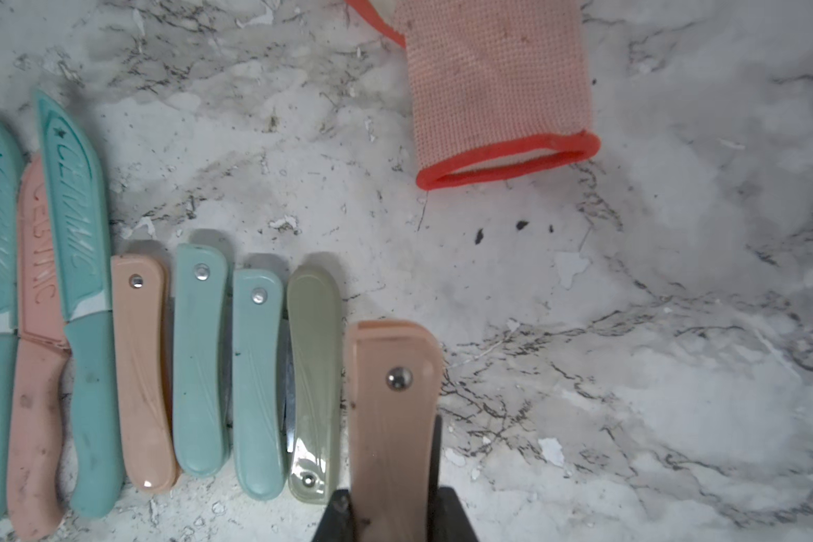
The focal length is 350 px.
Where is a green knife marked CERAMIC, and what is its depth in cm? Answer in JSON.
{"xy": [74, 174], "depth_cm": 14.4}
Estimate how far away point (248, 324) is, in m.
0.15
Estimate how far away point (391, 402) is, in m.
0.08
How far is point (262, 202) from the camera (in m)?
0.15
